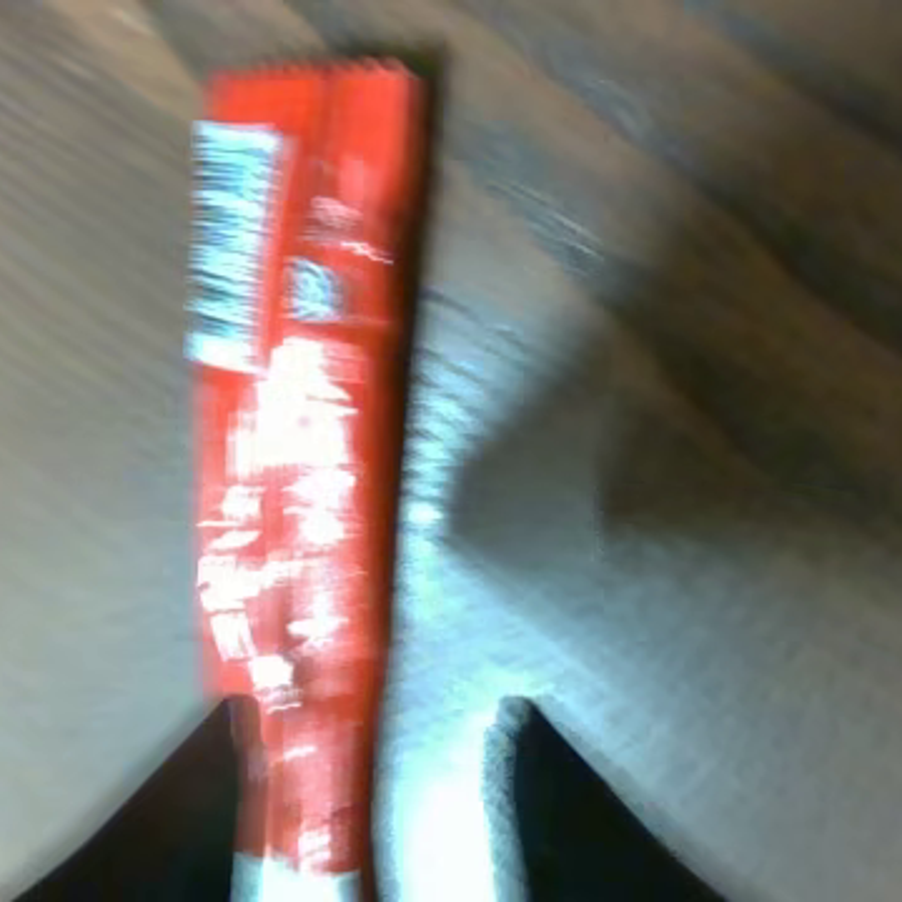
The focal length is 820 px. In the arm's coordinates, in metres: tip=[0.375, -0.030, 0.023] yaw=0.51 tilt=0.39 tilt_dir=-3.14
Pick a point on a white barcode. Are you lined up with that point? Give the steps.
White barcode: at (229, 251)
Where the gripper would land: (434, 622)
Gap right in the image ~ -0.029 m
Gap up in the image ~ 0.055 m
Image right, in the arm's axes = (cos(yaw), sin(yaw)) = (cos(0.51), sin(0.51)) = (0.873, 0.488)
Image up, in the arm's axes = (-sin(yaw), cos(yaw)) = (-0.488, 0.873)
Move = gap right * image right + gap up * image up = -0.029 * (0.873, 0.488) + 0.055 * (-0.488, 0.873) = (-0.052, 0.034) m
Goal = tip + move = (0.375, -0.030) + (-0.052, 0.034) = (0.323, 0.004) m
Length of the move = sqrt((-0.052)**2 + 0.034**2) = 0.062 m
Lined up (within 0.02 m)? 0.062 >= 0.02, so no
